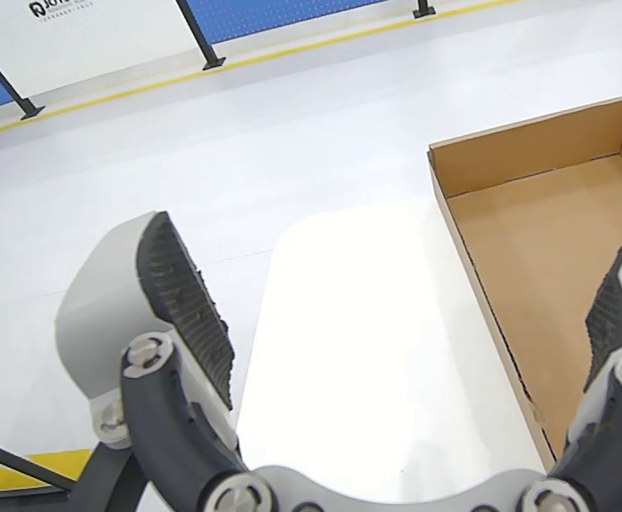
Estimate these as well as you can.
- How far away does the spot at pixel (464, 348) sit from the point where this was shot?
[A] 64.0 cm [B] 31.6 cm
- [B] 31.6 cm
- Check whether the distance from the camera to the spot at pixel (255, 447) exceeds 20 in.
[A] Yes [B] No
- [B] No
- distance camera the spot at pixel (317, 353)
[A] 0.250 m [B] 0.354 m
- [B] 0.354 m
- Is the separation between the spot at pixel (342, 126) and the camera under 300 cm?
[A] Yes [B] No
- [A] Yes
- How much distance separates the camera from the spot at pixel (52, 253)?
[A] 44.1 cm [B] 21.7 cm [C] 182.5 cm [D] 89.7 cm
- [C] 182.5 cm
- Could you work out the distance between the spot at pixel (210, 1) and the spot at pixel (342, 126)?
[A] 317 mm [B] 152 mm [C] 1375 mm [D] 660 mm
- [C] 1375 mm
